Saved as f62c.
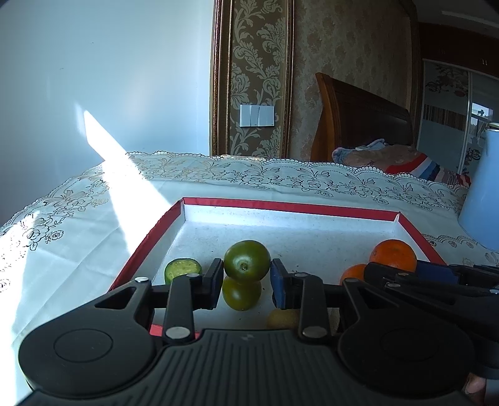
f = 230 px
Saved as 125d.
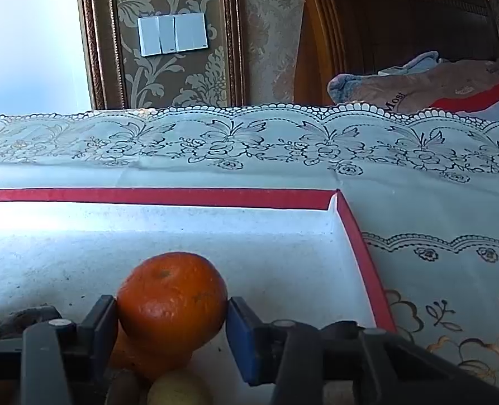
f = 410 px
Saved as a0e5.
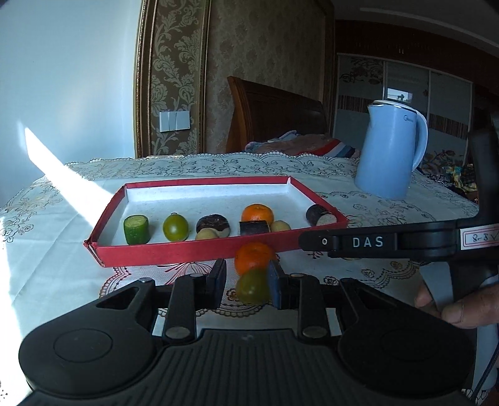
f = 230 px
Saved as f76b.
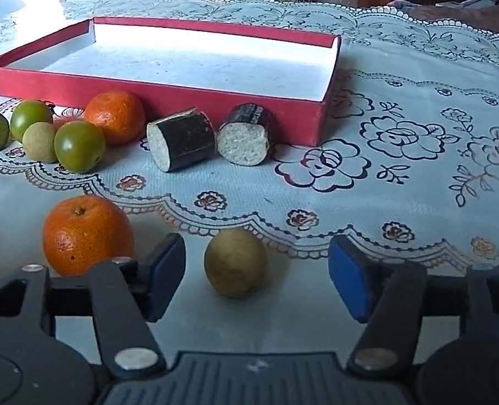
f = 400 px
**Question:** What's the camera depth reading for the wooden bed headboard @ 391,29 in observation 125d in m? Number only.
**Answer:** 1.317

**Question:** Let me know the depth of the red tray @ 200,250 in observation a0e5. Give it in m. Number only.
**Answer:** 0.241

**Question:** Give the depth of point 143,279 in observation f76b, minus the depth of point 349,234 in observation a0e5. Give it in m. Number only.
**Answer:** -0.044

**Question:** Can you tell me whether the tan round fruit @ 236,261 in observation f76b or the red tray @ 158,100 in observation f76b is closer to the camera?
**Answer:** tan round fruit

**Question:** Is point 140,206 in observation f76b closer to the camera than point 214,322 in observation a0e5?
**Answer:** Nope

